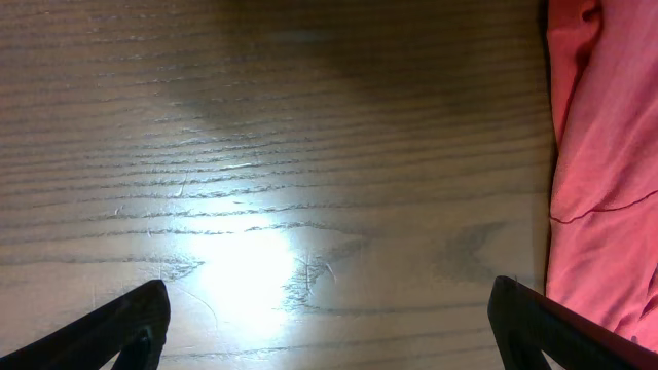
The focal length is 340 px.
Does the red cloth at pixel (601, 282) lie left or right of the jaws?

Right

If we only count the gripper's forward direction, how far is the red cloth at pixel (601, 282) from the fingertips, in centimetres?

8.2 centimetres

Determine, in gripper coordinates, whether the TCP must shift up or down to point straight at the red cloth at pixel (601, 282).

Down

